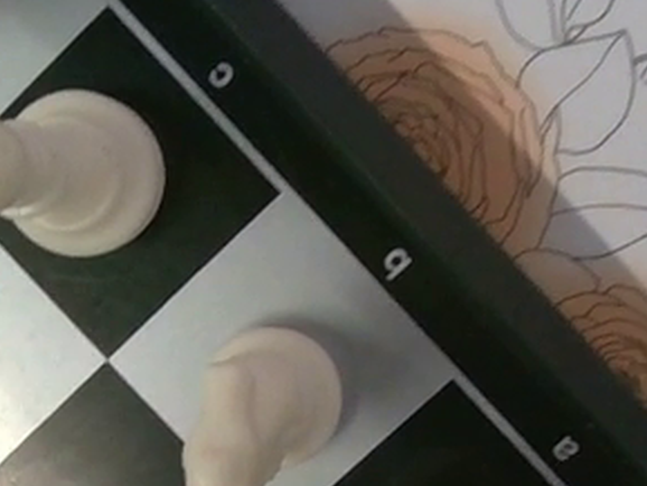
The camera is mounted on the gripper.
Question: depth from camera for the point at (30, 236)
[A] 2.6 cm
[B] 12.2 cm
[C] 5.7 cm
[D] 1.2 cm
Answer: B

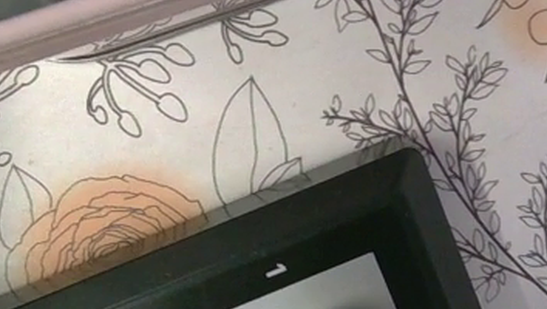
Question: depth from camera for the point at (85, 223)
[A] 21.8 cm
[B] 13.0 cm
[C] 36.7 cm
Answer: B

